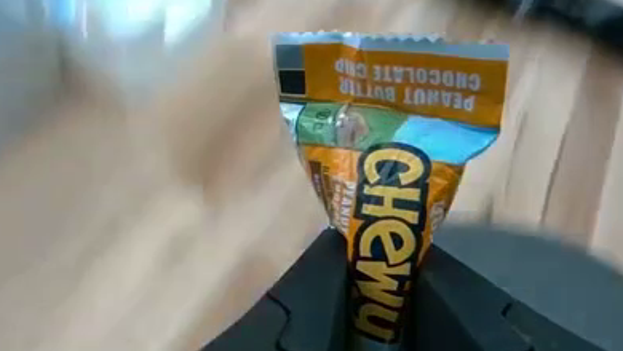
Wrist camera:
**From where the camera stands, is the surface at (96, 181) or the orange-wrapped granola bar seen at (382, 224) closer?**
The orange-wrapped granola bar seen at (382, 224).

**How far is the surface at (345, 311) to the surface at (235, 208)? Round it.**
0.30 m.

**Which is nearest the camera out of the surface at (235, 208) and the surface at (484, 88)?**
The surface at (484, 88).

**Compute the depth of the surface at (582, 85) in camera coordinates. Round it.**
0.53 m.

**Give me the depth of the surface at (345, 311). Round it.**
0.09 m.

